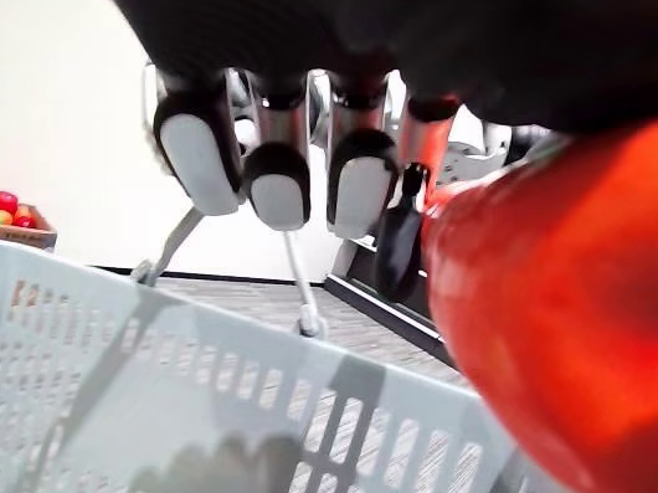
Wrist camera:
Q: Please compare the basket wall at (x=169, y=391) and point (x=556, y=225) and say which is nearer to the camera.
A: point (x=556, y=225)
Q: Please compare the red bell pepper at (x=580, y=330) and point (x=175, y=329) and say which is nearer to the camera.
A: red bell pepper at (x=580, y=330)
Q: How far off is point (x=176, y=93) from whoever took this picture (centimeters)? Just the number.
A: 9.2
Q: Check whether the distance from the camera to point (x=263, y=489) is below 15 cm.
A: No.
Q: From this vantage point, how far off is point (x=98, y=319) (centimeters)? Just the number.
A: 23.6
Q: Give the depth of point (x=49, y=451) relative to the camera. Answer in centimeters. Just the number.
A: 22.9
